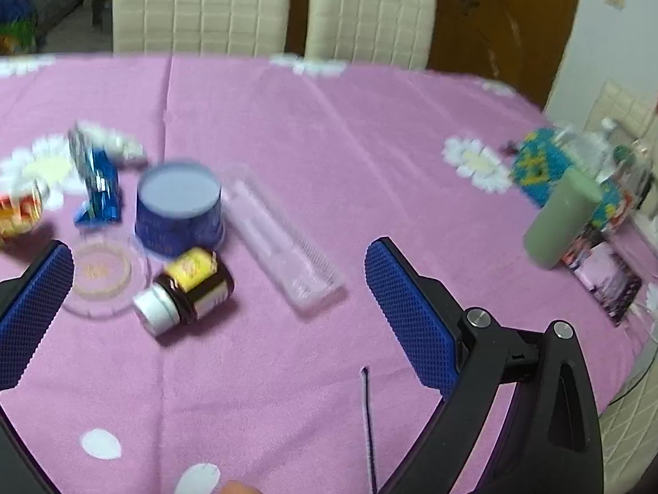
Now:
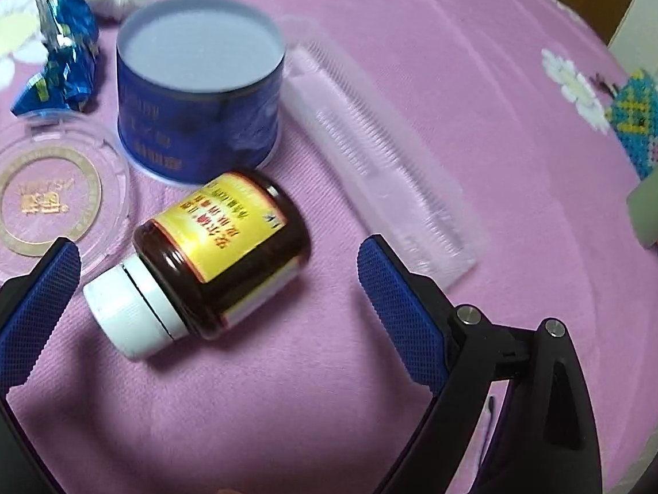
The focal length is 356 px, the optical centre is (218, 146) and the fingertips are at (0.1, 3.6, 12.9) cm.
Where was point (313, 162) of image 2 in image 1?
[243, 247]
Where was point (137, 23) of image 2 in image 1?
[145, 178]
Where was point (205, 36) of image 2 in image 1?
[180, 185]
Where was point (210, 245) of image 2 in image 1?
[187, 277]
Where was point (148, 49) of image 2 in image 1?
[152, 192]
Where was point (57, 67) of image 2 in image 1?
[96, 199]
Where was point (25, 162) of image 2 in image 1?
[83, 252]
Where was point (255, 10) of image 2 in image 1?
[207, 169]
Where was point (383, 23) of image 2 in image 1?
[299, 154]
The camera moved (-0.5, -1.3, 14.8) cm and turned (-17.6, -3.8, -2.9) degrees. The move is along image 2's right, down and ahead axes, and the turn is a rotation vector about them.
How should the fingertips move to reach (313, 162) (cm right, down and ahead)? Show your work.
In image 1: (243, 247)
Lens distortion: small
Without the rotation = (243, 247) rotated by (17.6, 3.8, 2.9) degrees = (263, 137)
Parallax in x = 263 − 313 = -50 px
Pixels from centre = 263 − 218 = 45 px
Depth = (focal length × move right − pixels from centre × move ahead) / parallax = (356 × (-0.5) − 45 × 14.8) / (-50) = (-178 − 666) / (-50) = -844 / (-50) = 16.9 cm
Right of the camera = (x − centre x) × depth / focal length = (313 − 218) × 16.9 / 356 = 4.5 cm
Down from the camera = (y − centre y) × depth / focal length = (162 − 146) × 16.9 / 356 = 0.8 cm
From the fingertips = (right, down, depth) − fingertips = (4.5, 0.8, 16.9) − (0.1, 3.6, 12.9) = (4.4, -2.8, 4.0) cm
Between the fingers? no
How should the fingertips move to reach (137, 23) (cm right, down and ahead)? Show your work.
In image 1: (145, 178)
Lens distortion: too large to triangulate
Estimated depth ≈ 14.6 cm
Right of the camera ≈ -3.5 cm
Down from the camera ≈ -5.4 cm
From the fingertips = (right, down, depth) − fingertips = (-3.5, -5.4, 14.6) − (0.1, 3.6, 12.9) = (-3.6, -9.0, 1.7) cm
Between the fingers? no
